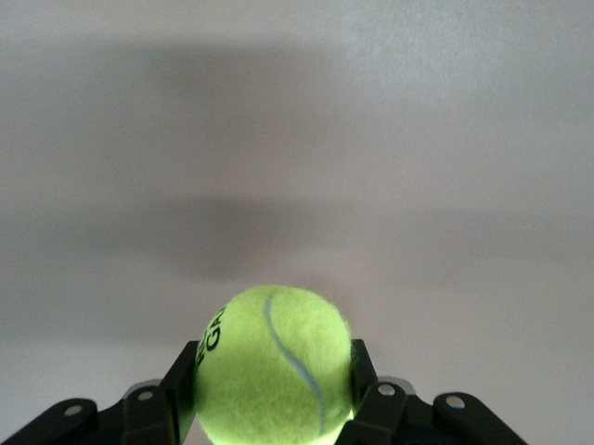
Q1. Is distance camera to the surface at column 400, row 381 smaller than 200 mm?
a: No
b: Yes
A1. a

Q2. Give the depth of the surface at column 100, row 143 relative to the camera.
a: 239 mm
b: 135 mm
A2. a

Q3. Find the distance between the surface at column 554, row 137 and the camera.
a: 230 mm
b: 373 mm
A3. a

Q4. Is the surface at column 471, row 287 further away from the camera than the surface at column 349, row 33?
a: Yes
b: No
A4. a

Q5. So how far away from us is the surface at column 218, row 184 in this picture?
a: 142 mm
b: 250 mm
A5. b

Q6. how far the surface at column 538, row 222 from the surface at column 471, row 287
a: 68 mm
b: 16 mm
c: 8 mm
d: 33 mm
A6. a

